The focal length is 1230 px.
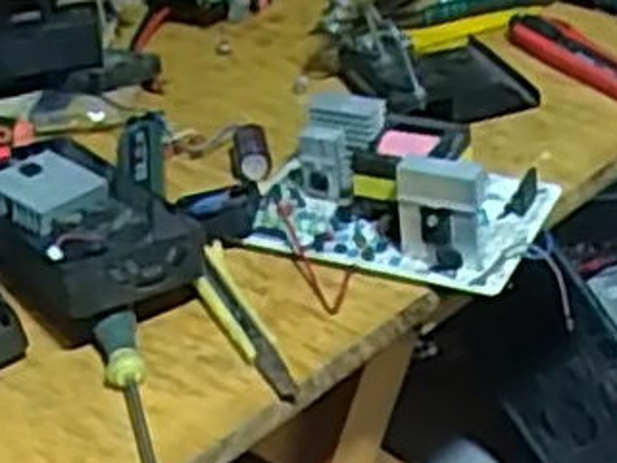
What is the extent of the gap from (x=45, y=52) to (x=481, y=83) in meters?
0.29

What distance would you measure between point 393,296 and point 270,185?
0.12 m

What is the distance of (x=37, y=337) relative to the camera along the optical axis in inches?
24.72

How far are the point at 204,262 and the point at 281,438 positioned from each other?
161mm

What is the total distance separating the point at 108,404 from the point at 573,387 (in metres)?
0.71

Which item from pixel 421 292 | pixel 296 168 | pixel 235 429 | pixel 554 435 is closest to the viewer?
pixel 235 429

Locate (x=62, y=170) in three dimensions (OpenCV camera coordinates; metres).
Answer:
(-0.137, -0.034, 0.687)

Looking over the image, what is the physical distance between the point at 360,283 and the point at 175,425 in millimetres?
128

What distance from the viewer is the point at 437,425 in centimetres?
144.0

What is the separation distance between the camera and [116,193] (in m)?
0.67

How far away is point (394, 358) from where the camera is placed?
0.77 meters

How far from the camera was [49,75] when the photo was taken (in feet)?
2.64

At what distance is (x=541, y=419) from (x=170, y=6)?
54.0 centimetres

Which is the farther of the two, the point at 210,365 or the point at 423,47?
the point at 423,47

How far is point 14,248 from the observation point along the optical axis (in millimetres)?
663

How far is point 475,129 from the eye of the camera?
742 millimetres

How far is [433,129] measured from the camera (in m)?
0.67

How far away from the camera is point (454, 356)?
54.28 inches

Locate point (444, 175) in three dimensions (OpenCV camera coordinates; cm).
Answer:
(6.9, -2.8, 62.6)

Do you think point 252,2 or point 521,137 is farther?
point 252,2

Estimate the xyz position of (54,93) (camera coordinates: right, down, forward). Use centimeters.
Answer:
(-16.7, -9.1, 81.1)

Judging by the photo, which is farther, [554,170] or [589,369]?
[589,369]

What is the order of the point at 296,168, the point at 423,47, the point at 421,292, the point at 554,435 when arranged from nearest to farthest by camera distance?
the point at 421,292 → the point at 296,168 → the point at 423,47 → the point at 554,435
